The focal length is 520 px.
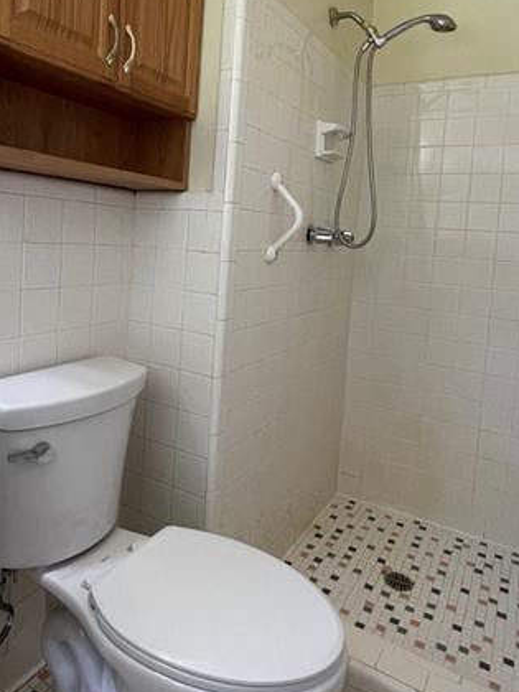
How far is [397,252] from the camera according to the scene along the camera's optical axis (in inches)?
82.7

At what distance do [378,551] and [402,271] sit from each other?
104 centimetres

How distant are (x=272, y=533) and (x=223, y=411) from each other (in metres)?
0.61

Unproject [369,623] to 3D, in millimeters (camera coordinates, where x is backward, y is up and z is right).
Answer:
(-1629, -761, 305)

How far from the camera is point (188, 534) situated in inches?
46.5

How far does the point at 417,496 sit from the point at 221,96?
1721mm

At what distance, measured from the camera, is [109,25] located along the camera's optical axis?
960 mm

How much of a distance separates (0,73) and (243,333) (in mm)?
855

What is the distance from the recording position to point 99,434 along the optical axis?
113 centimetres

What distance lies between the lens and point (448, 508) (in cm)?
217

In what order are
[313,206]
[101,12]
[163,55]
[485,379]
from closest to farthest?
[101,12] < [163,55] < [313,206] < [485,379]

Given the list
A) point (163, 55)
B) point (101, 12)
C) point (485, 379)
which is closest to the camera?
point (101, 12)

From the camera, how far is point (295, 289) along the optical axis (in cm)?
171

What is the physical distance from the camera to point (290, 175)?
1.54 metres

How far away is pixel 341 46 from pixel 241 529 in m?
1.66

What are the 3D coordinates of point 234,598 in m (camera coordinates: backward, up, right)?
(-1.02, -0.44, -0.05)

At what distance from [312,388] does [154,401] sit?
2.31 ft

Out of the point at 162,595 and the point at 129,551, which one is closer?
the point at 162,595

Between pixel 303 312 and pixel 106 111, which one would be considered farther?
pixel 303 312

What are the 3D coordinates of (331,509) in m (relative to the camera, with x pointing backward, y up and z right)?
(-2.25, -0.63, 0.29)

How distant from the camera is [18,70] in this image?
0.97 meters

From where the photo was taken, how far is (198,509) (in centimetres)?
144

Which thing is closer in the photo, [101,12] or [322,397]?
[101,12]
